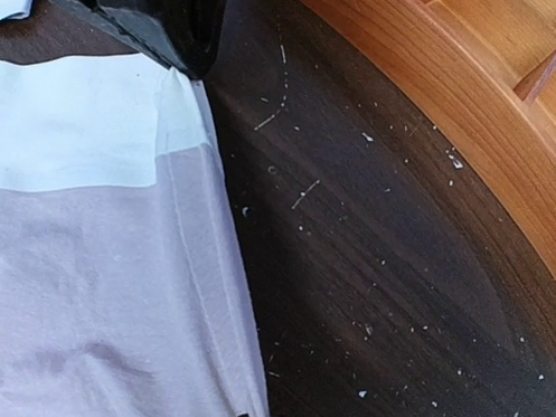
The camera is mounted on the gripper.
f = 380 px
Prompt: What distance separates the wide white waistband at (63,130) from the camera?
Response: 0.155 m.

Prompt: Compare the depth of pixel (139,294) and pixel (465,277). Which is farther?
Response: Pixel (465,277).

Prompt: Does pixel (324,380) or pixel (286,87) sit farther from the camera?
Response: Pixel (286,87).

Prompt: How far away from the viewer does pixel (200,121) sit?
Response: 0.153 m.

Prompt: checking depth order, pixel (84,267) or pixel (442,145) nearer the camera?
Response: Pixel (84,267).

